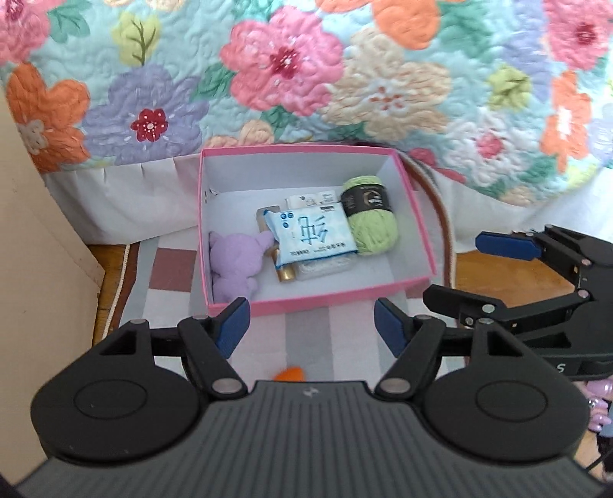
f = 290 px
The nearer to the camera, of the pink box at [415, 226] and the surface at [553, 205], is the pink box at [415, 226].
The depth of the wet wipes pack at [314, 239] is 0.380 meters.
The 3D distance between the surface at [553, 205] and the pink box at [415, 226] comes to 0.417 meters.
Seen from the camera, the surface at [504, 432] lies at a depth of 0.038 meters.
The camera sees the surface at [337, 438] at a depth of 0.045 meters.
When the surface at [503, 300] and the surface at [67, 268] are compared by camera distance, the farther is the surface at [503, 300].
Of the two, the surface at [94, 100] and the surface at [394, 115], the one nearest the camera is the surface at [94, 100].
